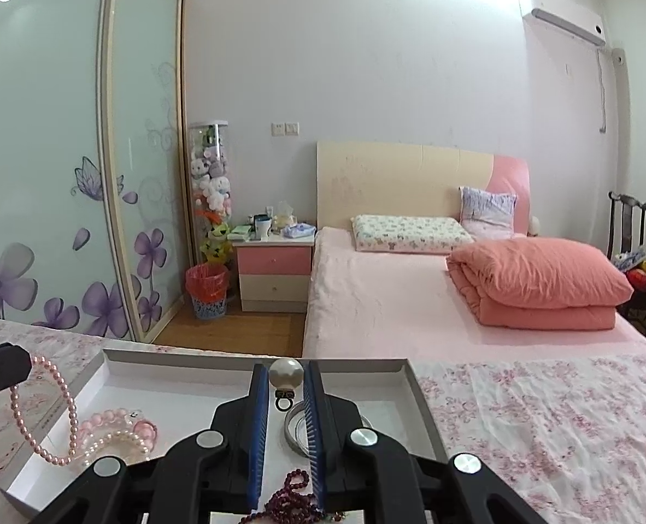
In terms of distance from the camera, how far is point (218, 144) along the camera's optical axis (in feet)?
6.259

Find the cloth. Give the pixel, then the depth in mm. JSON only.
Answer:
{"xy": [561, 426], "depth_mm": 245}

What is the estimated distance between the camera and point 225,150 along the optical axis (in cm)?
205.1

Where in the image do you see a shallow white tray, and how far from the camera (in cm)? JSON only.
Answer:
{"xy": [418, 404], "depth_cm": 26.5}

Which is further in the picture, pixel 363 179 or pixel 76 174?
pixel 363 179

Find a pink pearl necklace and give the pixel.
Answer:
[71, 415]

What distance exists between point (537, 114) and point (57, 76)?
110.73 inches

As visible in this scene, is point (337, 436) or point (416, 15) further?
point (416, 15)

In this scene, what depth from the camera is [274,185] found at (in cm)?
214.9

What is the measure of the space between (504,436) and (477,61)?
2407mm

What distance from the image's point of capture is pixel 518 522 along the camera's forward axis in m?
0.045

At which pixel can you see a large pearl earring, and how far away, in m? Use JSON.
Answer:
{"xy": [286, 373], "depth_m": 0.116}

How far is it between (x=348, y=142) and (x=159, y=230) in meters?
1.253

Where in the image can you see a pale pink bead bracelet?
(118,423)

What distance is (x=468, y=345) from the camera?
0.944m

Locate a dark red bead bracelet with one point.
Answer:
(282, 508)

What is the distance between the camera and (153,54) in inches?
59.63

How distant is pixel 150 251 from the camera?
66.19 inches

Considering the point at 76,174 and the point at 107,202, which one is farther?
the point at 107,202

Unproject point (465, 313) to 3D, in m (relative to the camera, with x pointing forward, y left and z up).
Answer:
(1.136, -0.521, -0.175)

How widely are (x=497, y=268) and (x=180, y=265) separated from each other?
1.840m

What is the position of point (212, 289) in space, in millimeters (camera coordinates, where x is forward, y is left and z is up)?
(1868, 635, -152)

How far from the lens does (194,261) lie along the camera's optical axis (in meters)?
2.284
